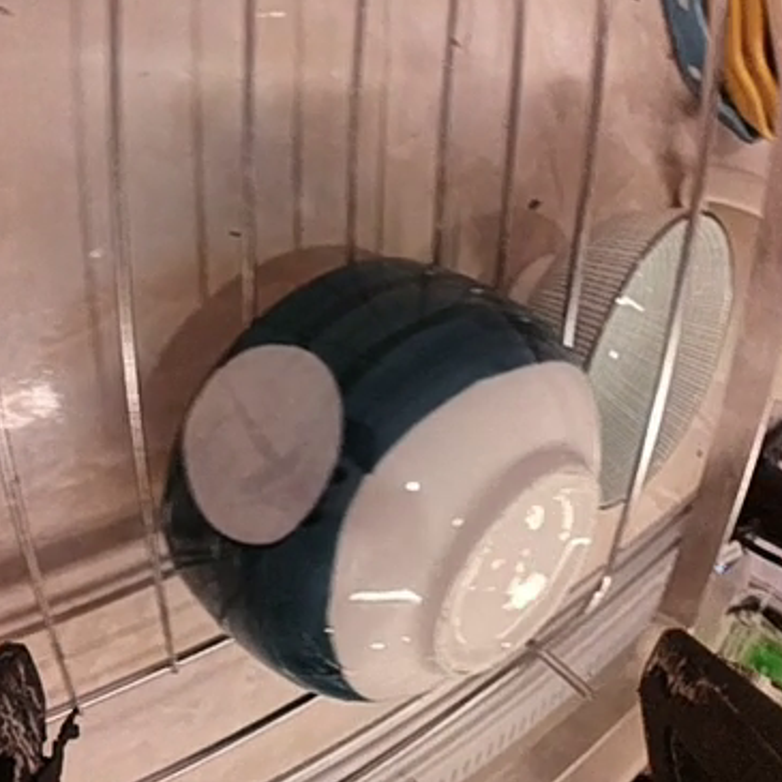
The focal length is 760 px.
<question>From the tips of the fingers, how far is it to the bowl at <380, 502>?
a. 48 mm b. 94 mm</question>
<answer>a. 48 mm</answer>
